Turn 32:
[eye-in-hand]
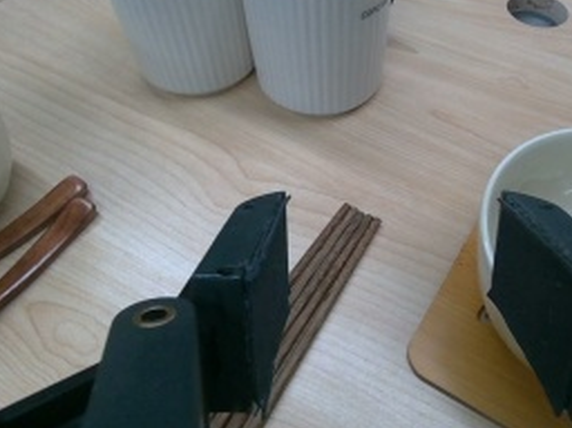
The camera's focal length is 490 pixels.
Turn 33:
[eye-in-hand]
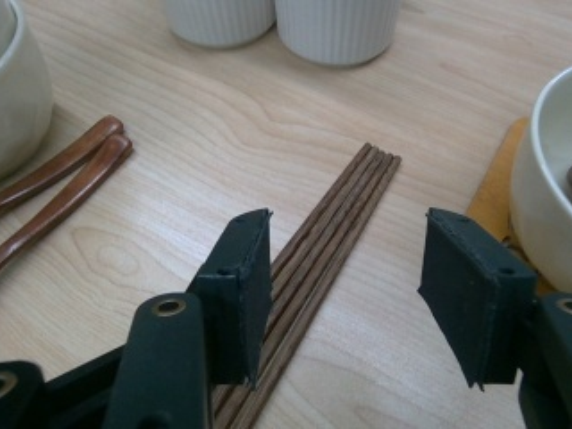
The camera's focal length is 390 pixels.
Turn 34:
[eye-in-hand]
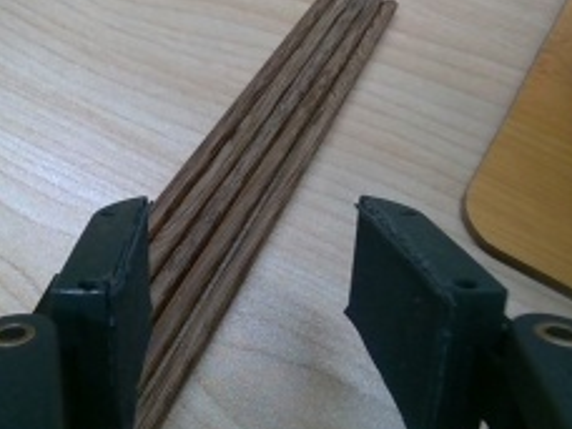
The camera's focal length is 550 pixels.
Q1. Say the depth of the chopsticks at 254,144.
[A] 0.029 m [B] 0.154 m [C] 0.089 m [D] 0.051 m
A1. B

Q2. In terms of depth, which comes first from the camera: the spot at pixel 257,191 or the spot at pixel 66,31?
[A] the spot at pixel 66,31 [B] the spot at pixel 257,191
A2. B

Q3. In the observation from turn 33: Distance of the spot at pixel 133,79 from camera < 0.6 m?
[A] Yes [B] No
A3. A

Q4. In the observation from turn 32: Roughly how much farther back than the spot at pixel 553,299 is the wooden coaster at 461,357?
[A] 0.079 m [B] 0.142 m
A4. B

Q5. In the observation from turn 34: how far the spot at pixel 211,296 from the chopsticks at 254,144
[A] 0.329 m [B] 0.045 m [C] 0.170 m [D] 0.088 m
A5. B

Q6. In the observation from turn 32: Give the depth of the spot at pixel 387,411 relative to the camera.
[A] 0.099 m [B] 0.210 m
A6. B

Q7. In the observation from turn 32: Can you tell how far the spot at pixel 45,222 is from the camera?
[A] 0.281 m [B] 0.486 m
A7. A

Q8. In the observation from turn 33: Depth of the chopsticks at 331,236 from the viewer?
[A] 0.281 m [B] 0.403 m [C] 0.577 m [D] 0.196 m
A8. D

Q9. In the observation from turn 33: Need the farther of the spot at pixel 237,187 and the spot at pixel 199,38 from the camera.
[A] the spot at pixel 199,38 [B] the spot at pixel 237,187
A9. A

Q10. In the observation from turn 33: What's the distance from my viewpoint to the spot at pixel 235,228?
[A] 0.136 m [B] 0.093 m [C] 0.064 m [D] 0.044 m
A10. B

